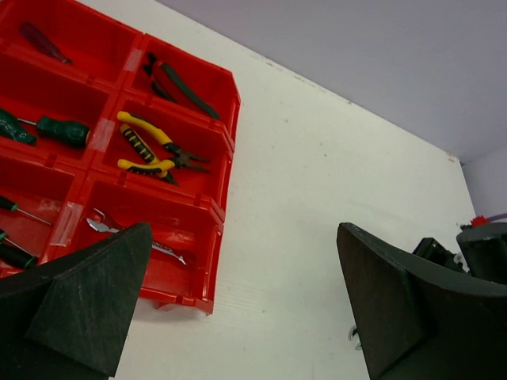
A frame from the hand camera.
If a finger tracing straight across the picture must touch the green-handled screwdriver at column 5, row 203 before the pliers at column 182, row 160, does it start from the left or right? Answer in JSON.
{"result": "left"}
To push the green-handled screwdriver at column 5, row 203 out of the shot without it ever being centred, should the camera turn right or left? Answer in JSON.
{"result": "right"}
